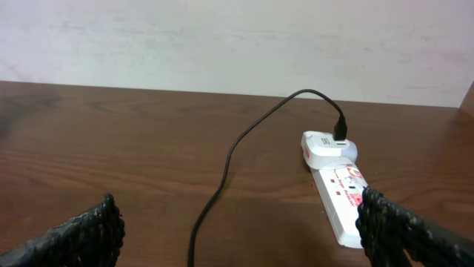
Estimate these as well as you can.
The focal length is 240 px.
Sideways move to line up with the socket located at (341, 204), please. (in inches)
Estimate: 4.9 inches right.
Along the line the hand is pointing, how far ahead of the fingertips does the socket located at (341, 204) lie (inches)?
Still 6.0 inches.
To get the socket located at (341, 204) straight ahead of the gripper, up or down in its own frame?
Move down.
